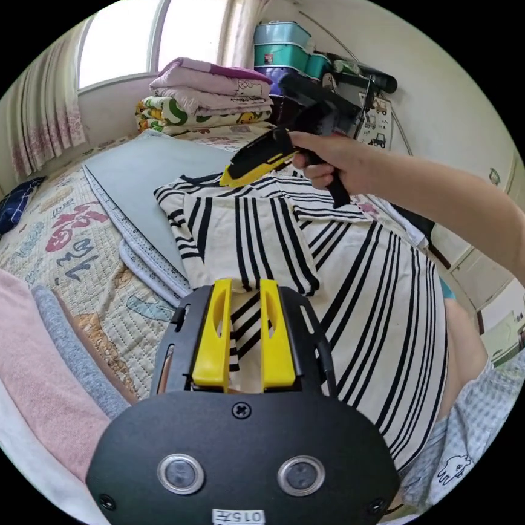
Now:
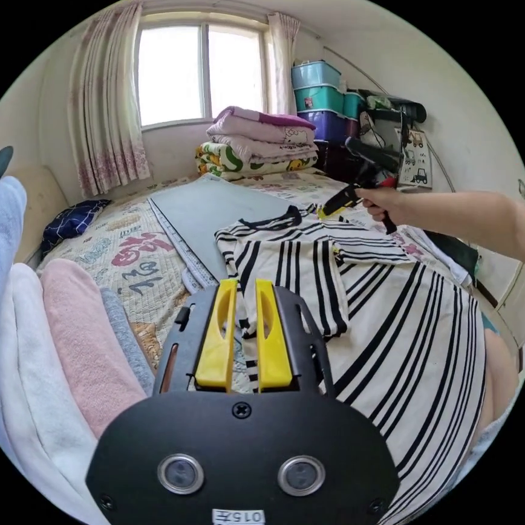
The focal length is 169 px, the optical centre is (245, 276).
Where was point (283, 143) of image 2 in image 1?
[235, 95]
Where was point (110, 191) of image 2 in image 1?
[44, 166]
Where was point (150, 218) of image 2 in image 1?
[84, 187]
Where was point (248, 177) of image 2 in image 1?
[193, 130]
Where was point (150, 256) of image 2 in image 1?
[84, 232]
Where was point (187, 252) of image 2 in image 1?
[122, 220]
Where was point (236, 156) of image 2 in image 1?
[181, 108]
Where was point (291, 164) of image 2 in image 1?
[242, 117]
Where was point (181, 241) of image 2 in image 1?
[116, 208]
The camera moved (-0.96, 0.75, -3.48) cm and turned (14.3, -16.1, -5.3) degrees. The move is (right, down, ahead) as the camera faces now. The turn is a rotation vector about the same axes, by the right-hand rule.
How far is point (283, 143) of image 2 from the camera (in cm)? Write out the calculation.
Match in image 1: (235, 95)
Lens distortion: too large to triangulate
Depth ≈ 103.1 cm
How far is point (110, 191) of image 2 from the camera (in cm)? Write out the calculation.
Match in image 1: (44, 166)
Lens distortion: too large to triangulate
Depth ≈ 111.8 cm
